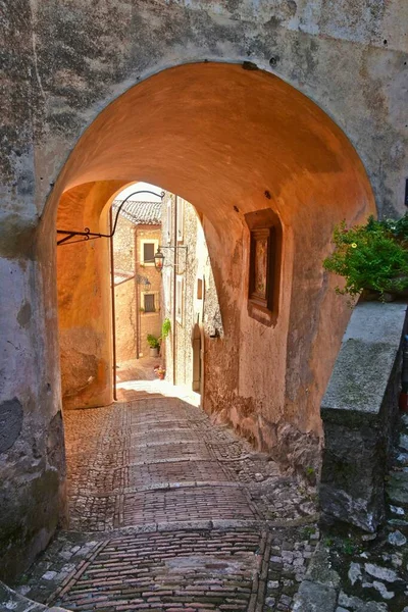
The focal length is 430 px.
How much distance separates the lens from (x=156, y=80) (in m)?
3.51

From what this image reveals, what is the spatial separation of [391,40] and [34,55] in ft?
10.3

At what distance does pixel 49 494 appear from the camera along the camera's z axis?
361cm

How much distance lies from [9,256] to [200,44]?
2.27m

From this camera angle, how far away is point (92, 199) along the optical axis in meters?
9.33

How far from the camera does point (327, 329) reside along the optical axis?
15.6 ft

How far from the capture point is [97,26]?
3244mm

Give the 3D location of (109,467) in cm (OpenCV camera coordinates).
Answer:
(-130, 223, 595)

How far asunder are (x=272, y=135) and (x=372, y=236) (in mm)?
1671

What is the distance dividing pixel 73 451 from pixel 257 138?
5155mm

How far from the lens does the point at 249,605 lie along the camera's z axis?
282cm

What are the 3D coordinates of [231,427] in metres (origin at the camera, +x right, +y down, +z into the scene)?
(0.51, 2.29, 8.10)

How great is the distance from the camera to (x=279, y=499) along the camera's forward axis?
15.8 feet

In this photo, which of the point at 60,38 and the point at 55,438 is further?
the point at 55,438

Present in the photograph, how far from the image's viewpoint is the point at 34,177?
317 centimetres

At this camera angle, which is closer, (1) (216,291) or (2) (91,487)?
(2) (91,487)

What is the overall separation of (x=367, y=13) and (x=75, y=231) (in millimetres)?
6777

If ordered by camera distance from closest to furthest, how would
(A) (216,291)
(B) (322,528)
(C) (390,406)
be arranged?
(B) (322,528) → (C) (390,406) → (A) (216,291)

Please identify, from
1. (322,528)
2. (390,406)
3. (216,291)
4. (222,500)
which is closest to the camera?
(322,528)

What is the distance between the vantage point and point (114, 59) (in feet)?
10.8

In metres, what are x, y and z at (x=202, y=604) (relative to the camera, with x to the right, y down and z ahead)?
(-0.01, 1.95, 2.81)

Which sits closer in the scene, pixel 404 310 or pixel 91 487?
pixel 404 310

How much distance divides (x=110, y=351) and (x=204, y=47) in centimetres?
810
